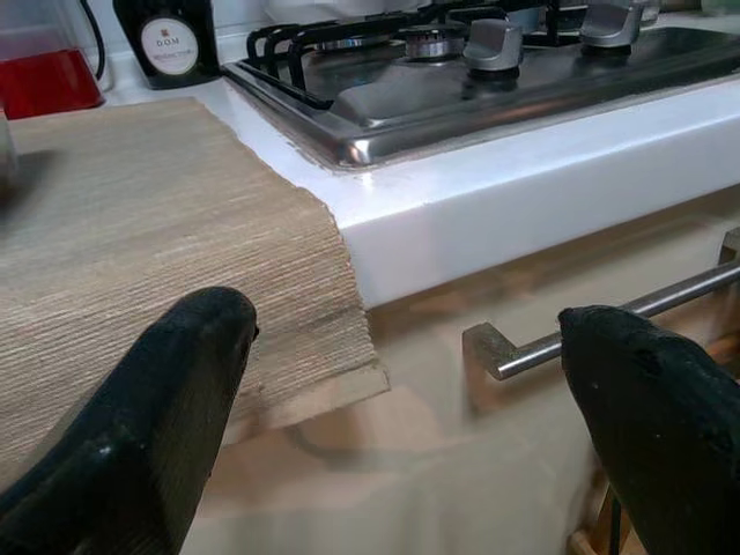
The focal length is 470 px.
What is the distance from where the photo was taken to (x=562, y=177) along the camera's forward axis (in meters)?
0.18

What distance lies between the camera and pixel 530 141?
0.680 ft

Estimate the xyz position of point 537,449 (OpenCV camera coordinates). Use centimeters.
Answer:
(10.7, 11.5, 29.7)

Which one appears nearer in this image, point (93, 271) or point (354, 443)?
point (93, 271)

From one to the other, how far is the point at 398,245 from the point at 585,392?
8.6cm

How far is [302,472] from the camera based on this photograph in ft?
0.74

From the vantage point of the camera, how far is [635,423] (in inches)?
2.90

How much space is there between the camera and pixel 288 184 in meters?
0.18

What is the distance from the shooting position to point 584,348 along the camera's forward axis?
9.1cm

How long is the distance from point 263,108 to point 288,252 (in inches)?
8.01

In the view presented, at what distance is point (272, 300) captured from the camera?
0.483ft

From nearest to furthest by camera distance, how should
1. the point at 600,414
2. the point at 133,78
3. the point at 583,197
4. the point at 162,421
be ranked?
the point at 162,421
the point at 600,414
the point at 583,197
the point at 133,78

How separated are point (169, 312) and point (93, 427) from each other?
28 mm

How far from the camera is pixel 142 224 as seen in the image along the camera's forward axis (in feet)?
0.54

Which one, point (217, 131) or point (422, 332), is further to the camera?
point (217, 131)

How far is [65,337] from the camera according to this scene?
0.12m

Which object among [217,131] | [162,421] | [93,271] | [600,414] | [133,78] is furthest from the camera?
[133,78]

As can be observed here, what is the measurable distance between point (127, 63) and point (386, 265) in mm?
531

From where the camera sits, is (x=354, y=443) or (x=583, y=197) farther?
(x=354, y=443)

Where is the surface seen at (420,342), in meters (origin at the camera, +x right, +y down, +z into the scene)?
(0.023, 0.033, 0.212)

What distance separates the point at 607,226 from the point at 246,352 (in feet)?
0.56

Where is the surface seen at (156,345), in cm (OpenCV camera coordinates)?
(-3.2, 1.2, 7.1)

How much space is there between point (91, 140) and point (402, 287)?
23.2 centimetres
